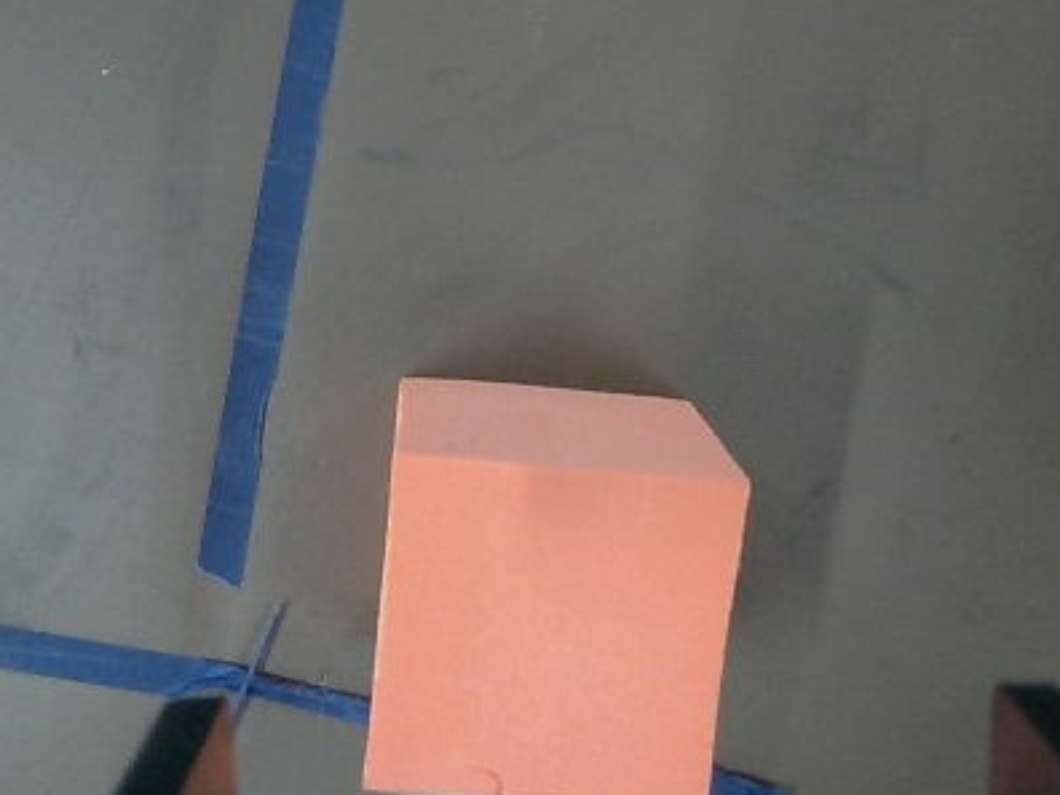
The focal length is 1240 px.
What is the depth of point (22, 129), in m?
0.254
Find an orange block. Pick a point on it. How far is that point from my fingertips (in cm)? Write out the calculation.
Where the fingertips would meet: pixel (603, 719), depth ~ 16.0 cm
Orange block: pixel (563, 523), depth ~ 21.0 cm
Forward = object depth - fingertip depth = 21.0 - 16.0 = 5.0 cm
Right of the fingertips ~ -0.3 cm
Down from the fingertips ~ -1.5 cm
Total distance = sqrt(forward**2 + right**2 + down**2) = sqrt(5.0**2 + (-0.3)**2 + (-1.5)**2) = 5.2 cm
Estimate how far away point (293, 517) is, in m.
0.268
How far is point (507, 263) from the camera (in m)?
0.262
